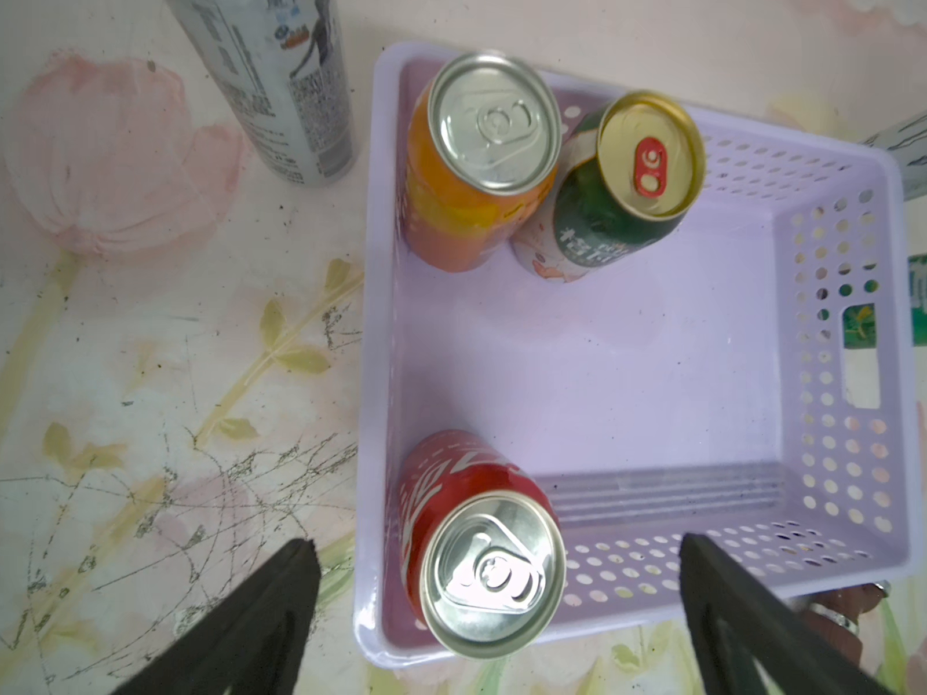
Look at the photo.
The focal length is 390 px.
- If you slide a card upward over the picture from the bottom, which of the slim can at (483, 553) or the orange can at (487, 124) disappears sooner?
- the slim can
- To shift a zoomed-in viewing window from the slim can at (483, 553) over to the silver-white can at (267, 44), would the window move left or right?
- left
- If the slim can at (483, 553) slid into the silver-white can at (267, 44), which way would the silver-white can at (267, 44) get knocked from the camera's view, left or right?
- left
- If you index the photo as a matrix with rows counted from the top, does the silver-white can at (267, 44) sit in a later row than the slim can at (483, 553)?
- no
